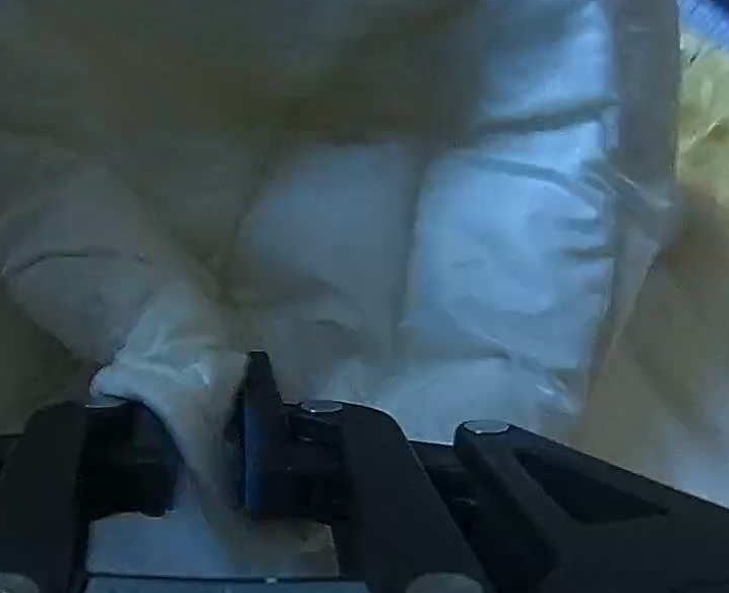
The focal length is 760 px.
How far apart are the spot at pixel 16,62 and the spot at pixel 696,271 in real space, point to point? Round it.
0.24 metres
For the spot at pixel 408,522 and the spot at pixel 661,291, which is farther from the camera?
the spot at pixel 661,291
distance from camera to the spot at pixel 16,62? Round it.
0.14 metres
